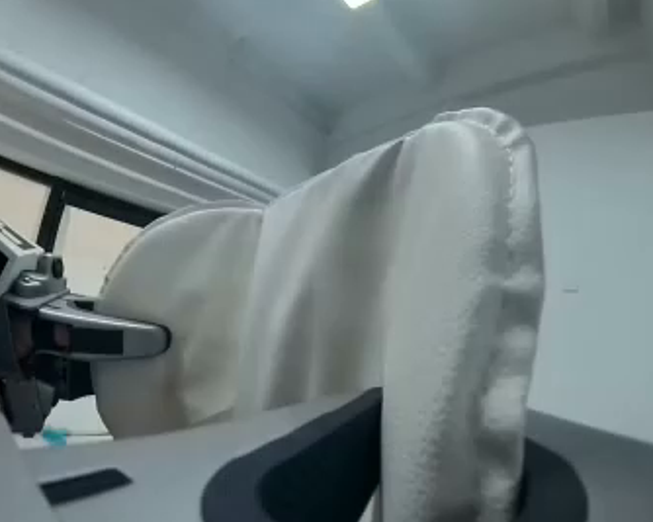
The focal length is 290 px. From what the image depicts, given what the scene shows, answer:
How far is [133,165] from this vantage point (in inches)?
82.61

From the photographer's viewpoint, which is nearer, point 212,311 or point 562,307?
point 212,311

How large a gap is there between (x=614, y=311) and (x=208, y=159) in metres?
2.689

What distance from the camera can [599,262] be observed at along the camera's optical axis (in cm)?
119.2

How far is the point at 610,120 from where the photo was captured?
1197mm

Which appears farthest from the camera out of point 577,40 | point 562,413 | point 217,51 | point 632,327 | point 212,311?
point 217,51

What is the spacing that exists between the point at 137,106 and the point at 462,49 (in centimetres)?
274.1

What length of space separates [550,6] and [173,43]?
10.176 ft

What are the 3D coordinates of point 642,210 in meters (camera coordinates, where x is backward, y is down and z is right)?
(-1.035, -0.270, 1.724)

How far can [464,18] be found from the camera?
1799 mm

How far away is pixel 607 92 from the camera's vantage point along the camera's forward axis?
1.326 m

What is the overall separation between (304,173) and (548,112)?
2397 mm

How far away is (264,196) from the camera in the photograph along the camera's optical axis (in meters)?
2.431

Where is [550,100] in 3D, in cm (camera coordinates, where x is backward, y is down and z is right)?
(-164.9, -125.2, 166.4)

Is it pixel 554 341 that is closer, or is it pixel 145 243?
pixel 145 243

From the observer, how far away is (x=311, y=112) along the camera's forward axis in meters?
3.121

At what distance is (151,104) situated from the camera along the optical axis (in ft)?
6.701

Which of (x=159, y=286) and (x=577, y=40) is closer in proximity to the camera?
(x=159, y=286)

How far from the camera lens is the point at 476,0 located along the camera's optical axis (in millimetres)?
1618

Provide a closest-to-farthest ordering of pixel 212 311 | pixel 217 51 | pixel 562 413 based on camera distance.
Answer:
pixel 212 311 < pixel 562 413 < pixel 217 51

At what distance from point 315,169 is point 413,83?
1.386m

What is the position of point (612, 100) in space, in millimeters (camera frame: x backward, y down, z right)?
(-1294, -1163, 1980)

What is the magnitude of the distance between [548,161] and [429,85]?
141.6 centimetres
